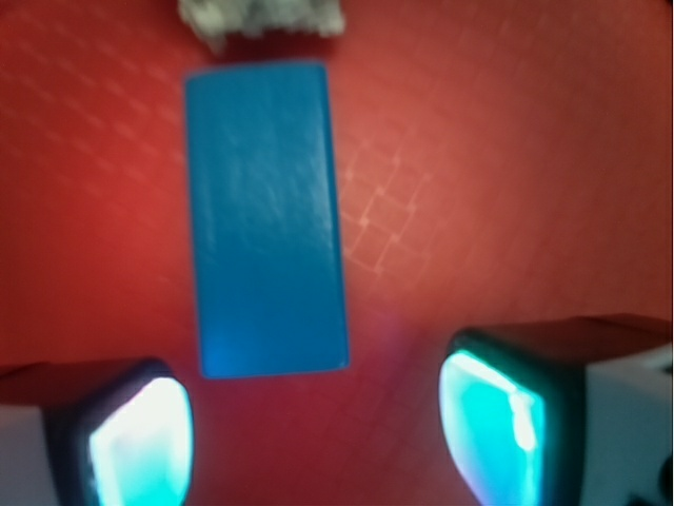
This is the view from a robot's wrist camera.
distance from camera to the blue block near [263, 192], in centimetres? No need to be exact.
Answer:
7
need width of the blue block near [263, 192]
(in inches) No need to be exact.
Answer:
1
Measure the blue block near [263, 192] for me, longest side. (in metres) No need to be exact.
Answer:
0.06
